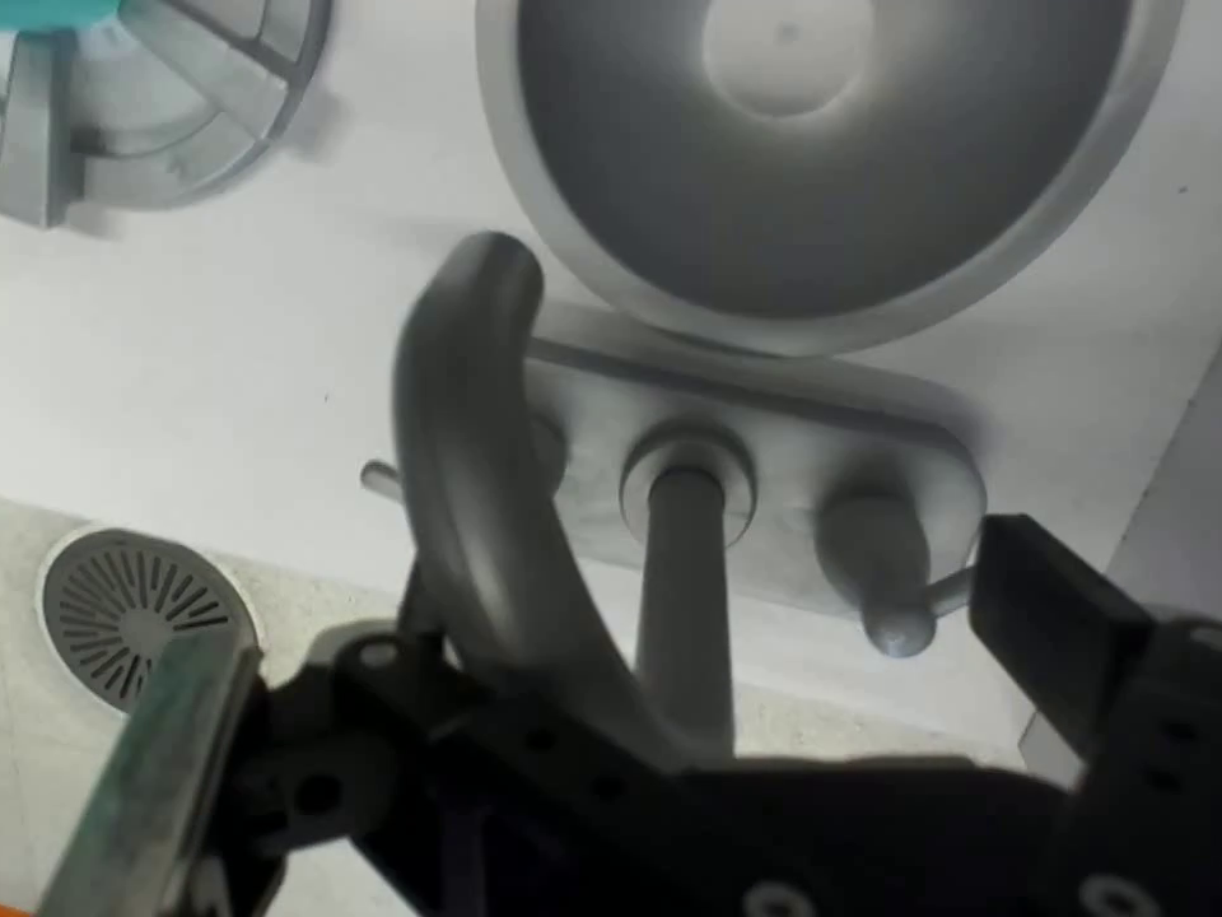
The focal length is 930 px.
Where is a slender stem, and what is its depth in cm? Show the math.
Location: (688, 605)
Edge pixels: (640, 614), (727, 610)
Size in the image = sqrt((727 - 640)**2 + (614 - 610)**2) = 87 px
Real size ~ 1.9 cm
Distance from the camera = focal length * real size / size in the image = 930 * 1.9 / 87 = 20.3 cm
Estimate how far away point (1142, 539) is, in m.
0.259
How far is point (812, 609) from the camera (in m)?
0.289
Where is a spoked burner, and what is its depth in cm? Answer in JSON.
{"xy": [210, 65], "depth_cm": 26.1}
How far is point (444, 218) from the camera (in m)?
0.283
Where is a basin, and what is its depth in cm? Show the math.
Location: (826, 335)
Edge pixels: (507, 179), (1106, 179)
Size in the image = 1106 - 507 = 599 px
Real size ~ 15.6 cm
Distance from the camera = focal length * real size / size in the image = 930 * 15.6 / 599 = 24.2 cm
